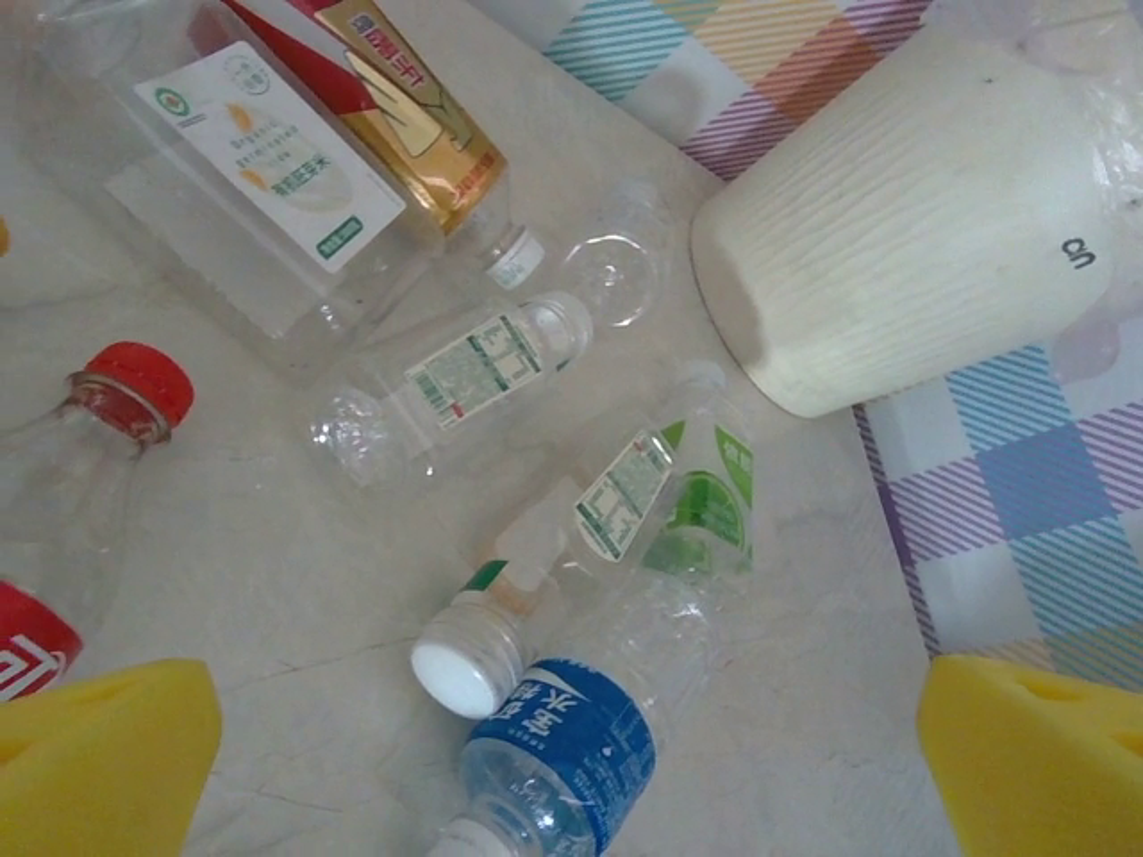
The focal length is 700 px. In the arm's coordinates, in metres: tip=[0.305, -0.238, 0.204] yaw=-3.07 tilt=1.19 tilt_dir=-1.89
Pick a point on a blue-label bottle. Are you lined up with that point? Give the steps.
Blue-label bottle: pixel (556, 752)
Where the gripper would land if it went straight down: (135, 796)
Error right in the image ~ 0.111 m
Error up in the image ~ 0.016 m
Image right, in the arm's axes = (cos(yaw), sin(yaw)) = (cos(-3.07), sin(-3.07)) = (-0.997, -0.072)
Image up, in the arm's axes = (-sin(yaw), cos(yaw)) = (0.072, -0.997)
Move = error right * image right + error up * image up = 0.111 * (-0.997, -0.072) + 0.016 * (0.072, -0.997) = (-0.110, -0.024) m
Target = tip + move = (0.305, -0.238) + (-0.110, -0.024) = (0.195, -0.262) m
Length of the move = sqrt((-0.110)**2 + (-0.024)**2) = 0.113 m
Lined up (within 0.02 m)? 0.113 >= 0.02, so no
